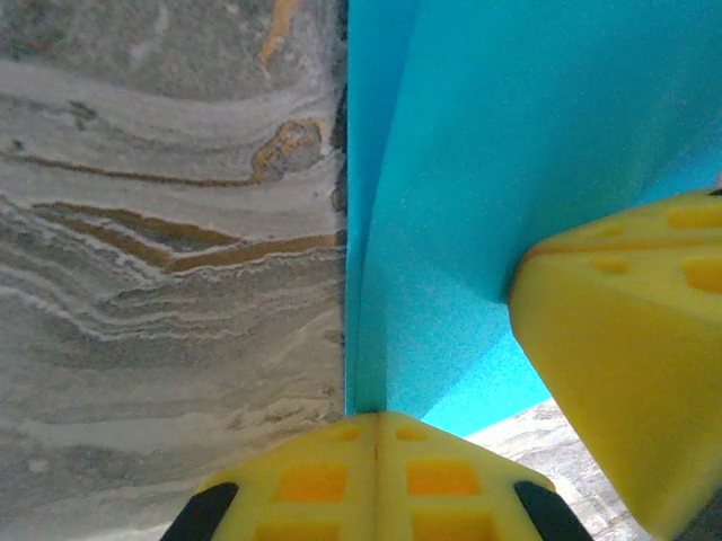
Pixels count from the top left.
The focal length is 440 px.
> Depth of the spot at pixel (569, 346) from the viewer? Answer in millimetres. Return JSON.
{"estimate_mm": 68}
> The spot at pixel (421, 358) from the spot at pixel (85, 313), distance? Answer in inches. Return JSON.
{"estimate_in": 2.2}
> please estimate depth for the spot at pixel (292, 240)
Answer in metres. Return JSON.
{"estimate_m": 0.062}
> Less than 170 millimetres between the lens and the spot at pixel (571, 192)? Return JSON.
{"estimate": true}
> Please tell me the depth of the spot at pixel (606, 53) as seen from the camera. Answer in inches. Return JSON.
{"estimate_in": 2.6}
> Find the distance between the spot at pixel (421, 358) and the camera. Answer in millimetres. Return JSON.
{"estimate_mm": 85}
